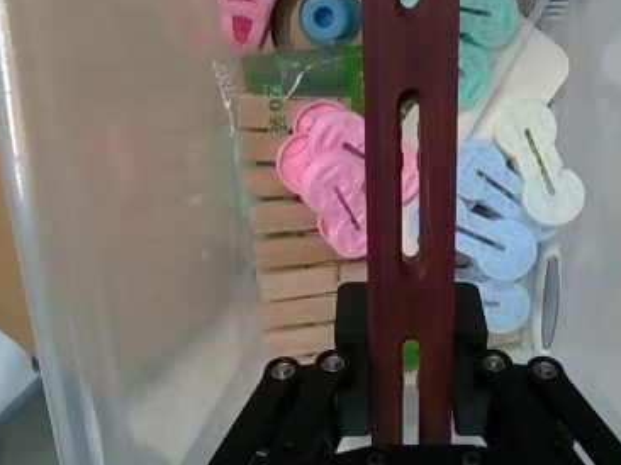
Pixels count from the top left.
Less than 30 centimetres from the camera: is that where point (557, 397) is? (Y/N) Y.
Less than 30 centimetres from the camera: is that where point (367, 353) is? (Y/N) Y.
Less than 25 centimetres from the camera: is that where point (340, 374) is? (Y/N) Y.
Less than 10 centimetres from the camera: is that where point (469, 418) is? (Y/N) N.
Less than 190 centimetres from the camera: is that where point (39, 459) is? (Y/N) Y.
